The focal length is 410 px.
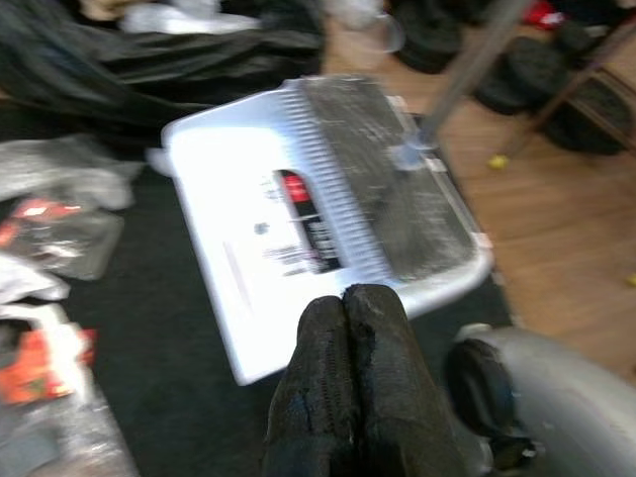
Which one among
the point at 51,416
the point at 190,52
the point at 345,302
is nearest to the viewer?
the point at 345,302

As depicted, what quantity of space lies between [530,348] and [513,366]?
0.073ft

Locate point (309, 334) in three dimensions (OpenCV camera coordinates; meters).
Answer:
(-0.002, 0.019, 0.080)

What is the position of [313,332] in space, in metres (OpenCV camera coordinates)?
(-0.001, 0.018, 0.080)

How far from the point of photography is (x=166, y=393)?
1.721ft

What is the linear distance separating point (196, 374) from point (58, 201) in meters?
0.304

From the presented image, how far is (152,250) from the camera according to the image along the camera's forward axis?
58.8 cm

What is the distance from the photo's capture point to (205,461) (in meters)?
0.511

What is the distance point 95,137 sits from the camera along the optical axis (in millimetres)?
615

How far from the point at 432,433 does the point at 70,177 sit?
2.114 ft

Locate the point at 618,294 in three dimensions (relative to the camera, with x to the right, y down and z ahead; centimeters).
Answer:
(69.4, 13.0, 93.6)

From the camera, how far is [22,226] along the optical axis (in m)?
0.541

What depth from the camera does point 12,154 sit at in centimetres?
56.8

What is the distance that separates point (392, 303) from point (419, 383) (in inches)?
0.70

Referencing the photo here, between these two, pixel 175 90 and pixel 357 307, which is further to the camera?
pixel 175 90

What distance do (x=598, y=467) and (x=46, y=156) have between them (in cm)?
70.5

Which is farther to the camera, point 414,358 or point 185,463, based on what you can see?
point 185,463

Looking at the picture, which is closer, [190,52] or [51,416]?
[51,416]

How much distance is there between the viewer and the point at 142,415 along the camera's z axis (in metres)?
0.501

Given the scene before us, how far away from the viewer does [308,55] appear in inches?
25.82

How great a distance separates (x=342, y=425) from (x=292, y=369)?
14mm

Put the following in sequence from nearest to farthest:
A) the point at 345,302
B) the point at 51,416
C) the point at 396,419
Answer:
the point at 396,419 → the point at 345,302 → the point at 51,416

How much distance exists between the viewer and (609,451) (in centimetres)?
27.4
